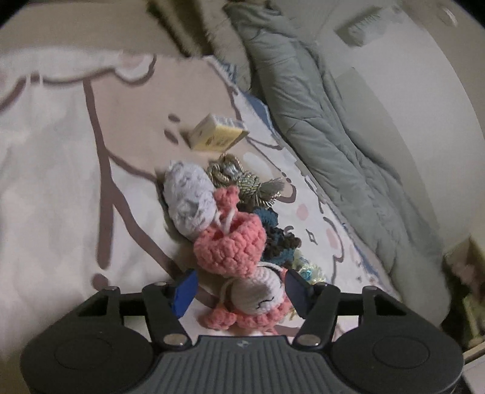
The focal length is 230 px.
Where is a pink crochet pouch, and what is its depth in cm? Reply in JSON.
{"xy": [230, 245], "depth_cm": 15.3}
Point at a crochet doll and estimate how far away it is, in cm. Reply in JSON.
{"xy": [258, 300], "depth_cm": 16.9}
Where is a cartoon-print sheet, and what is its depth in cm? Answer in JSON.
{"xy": [55, 170], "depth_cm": 12.5}
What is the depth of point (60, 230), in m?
0.12
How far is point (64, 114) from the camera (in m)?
0.14
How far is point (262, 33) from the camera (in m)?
0.43
